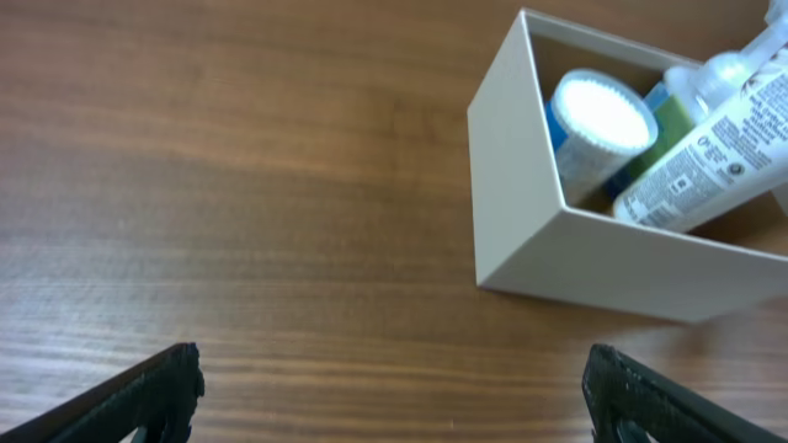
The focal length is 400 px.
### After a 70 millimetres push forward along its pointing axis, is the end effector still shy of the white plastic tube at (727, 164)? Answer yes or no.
Yes.

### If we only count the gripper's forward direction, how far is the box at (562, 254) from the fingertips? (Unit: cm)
13.1 centimetres.

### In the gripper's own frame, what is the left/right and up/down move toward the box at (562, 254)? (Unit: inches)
3.8 inches right; 1.8 inches down.

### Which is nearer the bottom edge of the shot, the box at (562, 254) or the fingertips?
The fingertips.

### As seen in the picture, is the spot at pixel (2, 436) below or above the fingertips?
Below.

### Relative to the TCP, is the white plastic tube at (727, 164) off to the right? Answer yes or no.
Yes.

